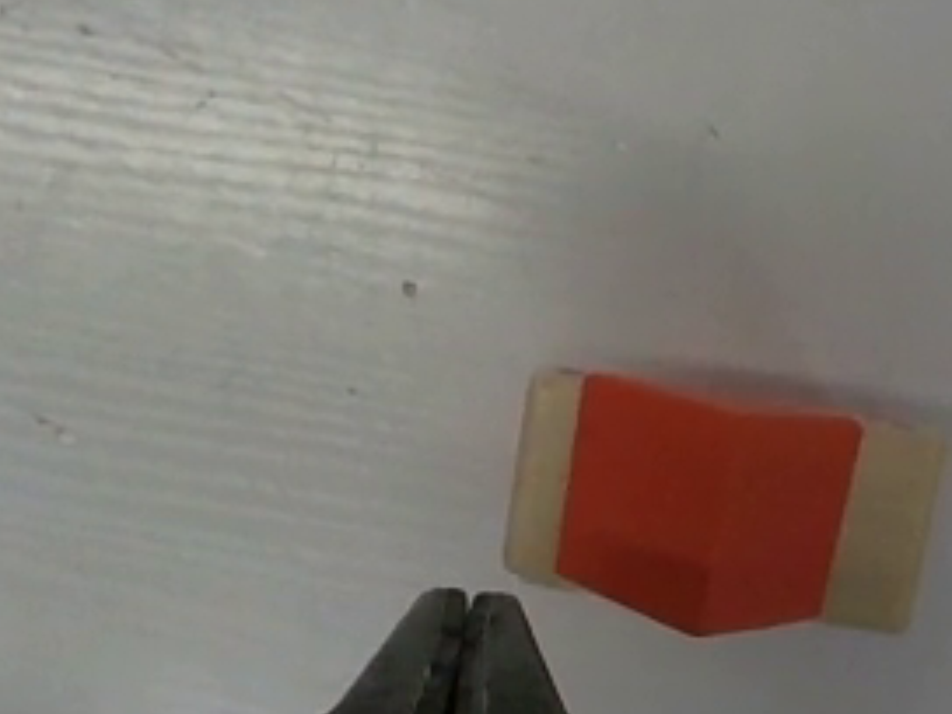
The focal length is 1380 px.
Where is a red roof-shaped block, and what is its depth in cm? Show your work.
Pixel: (705, 498)
Edge pixels: (568, 490), (837, 536)
Size in pixels = sqrt((837 - 568)**2 + (536 - 490)**2) = 273 px
True size ~ 3.8 cm
Depth = focal length * true size / size in pixels = 1380 * 3.8 / 273 = 19.2 cm
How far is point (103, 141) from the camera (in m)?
0.26
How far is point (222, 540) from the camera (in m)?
0.28
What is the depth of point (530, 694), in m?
0.11
